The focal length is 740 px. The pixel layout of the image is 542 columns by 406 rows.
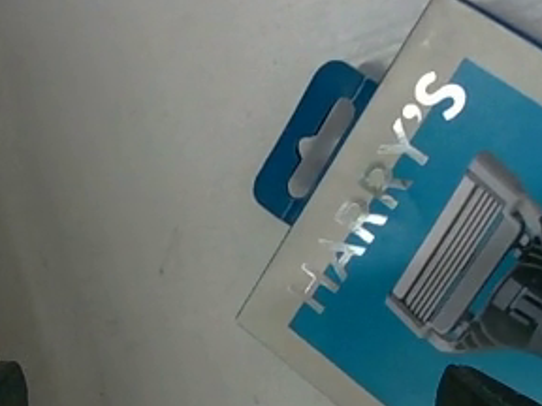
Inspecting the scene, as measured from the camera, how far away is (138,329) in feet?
0.937

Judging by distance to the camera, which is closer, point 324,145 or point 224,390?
point 324,145

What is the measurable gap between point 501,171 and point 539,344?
0.045 metres

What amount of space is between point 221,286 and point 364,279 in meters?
0.074

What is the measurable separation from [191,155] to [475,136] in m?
0.109

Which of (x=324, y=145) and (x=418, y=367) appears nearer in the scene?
(x=418, y=367)

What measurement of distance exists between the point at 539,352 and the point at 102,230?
0.552ft

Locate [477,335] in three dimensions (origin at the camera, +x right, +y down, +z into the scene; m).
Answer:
(0.054, 0.035, 0.196)

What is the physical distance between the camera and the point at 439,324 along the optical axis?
20.0 centimetres

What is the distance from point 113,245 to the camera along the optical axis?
286mm

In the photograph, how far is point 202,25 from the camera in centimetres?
25.8

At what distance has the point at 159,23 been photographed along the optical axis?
266 mm

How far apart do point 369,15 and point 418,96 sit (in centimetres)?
4.7

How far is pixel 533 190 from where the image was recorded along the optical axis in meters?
0.186

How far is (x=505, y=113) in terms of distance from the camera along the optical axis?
0.188m

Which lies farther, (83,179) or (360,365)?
(83,179)

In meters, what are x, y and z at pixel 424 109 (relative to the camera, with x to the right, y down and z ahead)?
(0.039, -0.024, 0.197)

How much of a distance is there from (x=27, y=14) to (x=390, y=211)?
172 mm

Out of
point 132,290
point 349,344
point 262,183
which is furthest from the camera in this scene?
point 132,290

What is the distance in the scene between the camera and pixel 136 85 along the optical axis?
10.73 inches

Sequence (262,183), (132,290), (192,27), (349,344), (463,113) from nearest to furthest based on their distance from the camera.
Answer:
(463,113)
(349,344)
(262,183)
(192,27)
(132,290)

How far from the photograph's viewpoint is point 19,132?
0.299m

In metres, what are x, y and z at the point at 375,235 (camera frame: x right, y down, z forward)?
(0.029, 0.009, 0.206)
